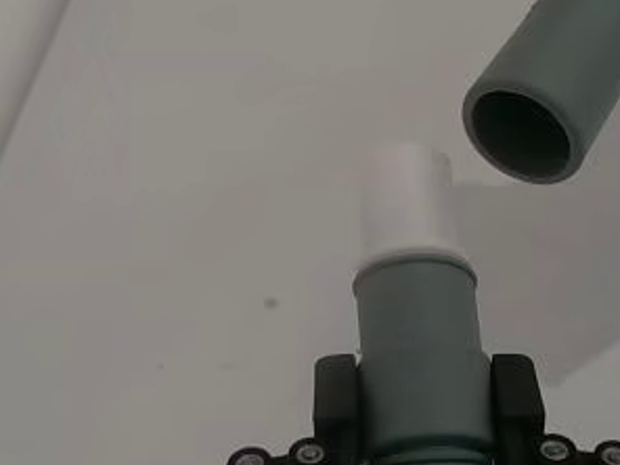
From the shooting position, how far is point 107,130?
42.1cm

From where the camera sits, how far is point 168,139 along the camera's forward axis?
40.6 cm

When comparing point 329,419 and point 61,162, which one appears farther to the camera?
point 61,162

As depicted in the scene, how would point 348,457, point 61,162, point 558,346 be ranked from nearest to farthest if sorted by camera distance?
point 348,457
point 558,346
point 61,162

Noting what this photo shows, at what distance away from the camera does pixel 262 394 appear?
1.011 feet

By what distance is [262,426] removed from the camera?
299 mm

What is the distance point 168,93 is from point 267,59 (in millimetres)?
52

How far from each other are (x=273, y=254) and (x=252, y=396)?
66 millimetres

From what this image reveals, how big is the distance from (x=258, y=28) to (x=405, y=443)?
0.319 meters

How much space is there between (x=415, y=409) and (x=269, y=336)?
7.36 inches

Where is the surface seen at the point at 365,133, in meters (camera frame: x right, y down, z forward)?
(0.025, -0.044, 0.370)

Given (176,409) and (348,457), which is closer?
(348,457)

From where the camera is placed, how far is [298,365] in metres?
0.312

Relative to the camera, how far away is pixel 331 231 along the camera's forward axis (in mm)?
349

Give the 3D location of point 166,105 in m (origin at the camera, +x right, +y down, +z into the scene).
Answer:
(-0.069, -0.061, 0.418)

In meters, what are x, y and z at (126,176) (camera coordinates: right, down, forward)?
(-0.085, -0.025, 0.399)

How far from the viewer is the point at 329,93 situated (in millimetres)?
390

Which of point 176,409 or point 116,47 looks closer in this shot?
point 176,409

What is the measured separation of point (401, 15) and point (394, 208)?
25.5 centimetres

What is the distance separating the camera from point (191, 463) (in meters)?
0.298

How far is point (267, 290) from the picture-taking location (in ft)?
1.113

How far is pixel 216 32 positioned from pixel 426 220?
0.975ft

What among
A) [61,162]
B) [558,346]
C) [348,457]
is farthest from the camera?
[61,162]
